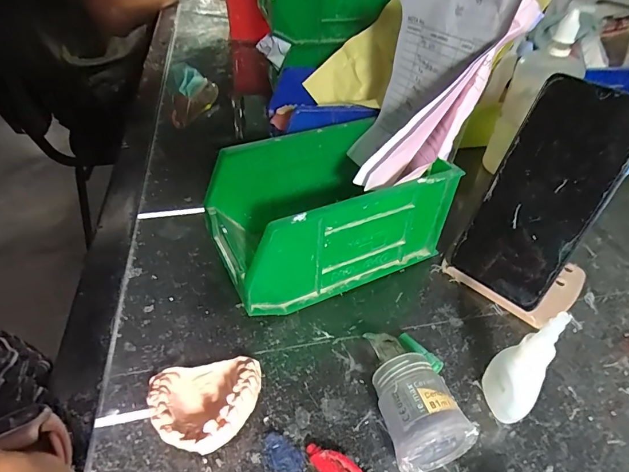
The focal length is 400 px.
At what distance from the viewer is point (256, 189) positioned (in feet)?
1.064

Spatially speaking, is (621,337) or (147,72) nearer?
(621,337)

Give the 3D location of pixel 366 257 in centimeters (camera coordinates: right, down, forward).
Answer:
(4.0, 1.7, 30.5)

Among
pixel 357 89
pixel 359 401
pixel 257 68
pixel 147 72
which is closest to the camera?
pixel 359 401

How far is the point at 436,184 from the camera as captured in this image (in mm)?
283

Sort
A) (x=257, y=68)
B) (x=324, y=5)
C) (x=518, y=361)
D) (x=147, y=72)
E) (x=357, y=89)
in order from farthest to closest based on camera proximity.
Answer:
(x=257, y=68)
(x=147, y=72)
(x=324, y=5)
(x=357, y=89)
(x=518, y=361)

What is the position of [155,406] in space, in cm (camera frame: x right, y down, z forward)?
(-8.8, 9.5, 22.6)

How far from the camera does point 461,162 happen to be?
0.481 m

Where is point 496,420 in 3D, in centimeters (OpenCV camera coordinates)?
(11.3, 11.4, 24.2)

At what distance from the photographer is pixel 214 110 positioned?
52.43 inches

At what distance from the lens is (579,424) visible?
242 mm

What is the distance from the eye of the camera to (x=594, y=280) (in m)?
0.326

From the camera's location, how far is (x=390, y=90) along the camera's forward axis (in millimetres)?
322

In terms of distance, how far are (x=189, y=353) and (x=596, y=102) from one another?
1.036 feet

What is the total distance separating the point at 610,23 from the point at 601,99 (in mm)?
370

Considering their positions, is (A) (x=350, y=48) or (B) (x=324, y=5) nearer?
(A) (x=350, y=48)

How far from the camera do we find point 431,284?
322 mm

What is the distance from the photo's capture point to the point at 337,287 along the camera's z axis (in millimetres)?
310

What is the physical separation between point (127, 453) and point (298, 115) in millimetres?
274

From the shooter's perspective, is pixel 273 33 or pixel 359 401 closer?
pixel 359 401

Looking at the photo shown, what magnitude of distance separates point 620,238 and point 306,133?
0.313 metres

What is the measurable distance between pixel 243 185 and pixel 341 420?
0.183 m

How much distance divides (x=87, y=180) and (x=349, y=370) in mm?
1148
